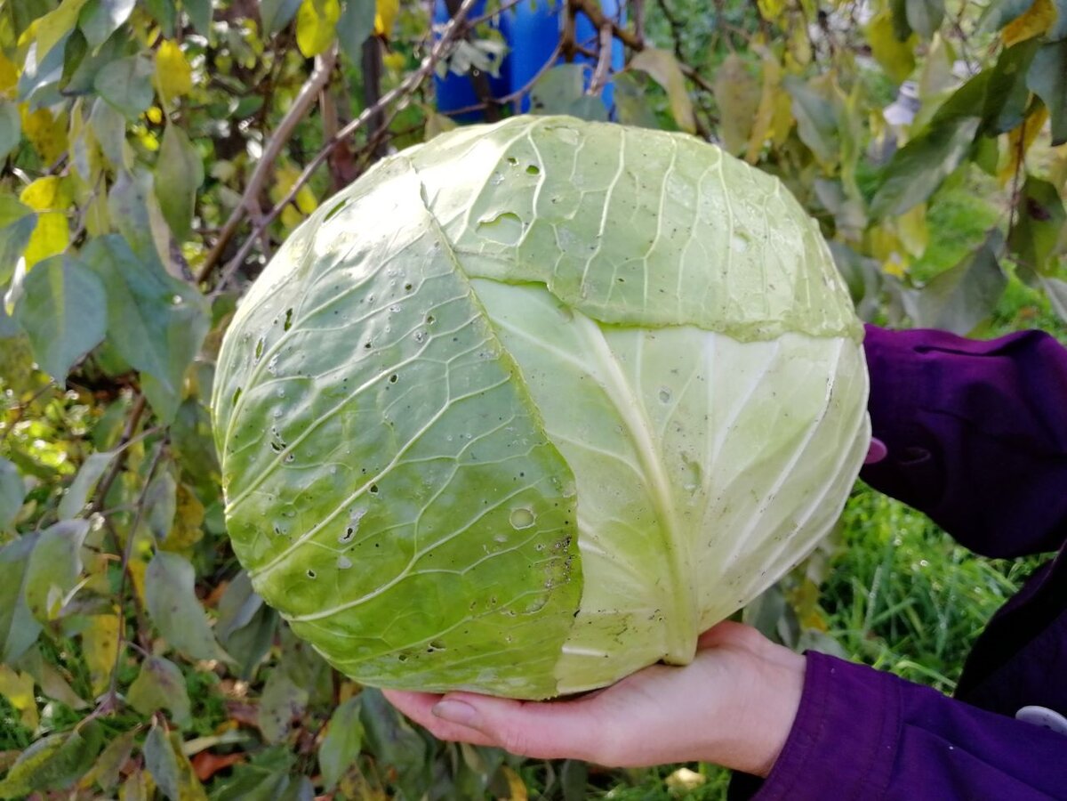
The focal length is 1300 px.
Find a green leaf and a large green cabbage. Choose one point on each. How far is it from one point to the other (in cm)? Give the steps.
Green leaf: pixel (148, 319), depth ≈ 58.8 cm
Large green cabbage: pixel (539, 405), depth ≈ 54.2 cm
Difference in the image plane ≈ 18.1 cm
Depth difference = 58.8 - 54.2 = 4.6 cm
Distance = √(difference in the image plane² + depth difference²) = √(18.1² + 4.6²) = 18.7 cm
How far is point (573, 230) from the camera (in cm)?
55.9
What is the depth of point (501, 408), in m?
0.536
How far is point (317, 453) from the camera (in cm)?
55.8
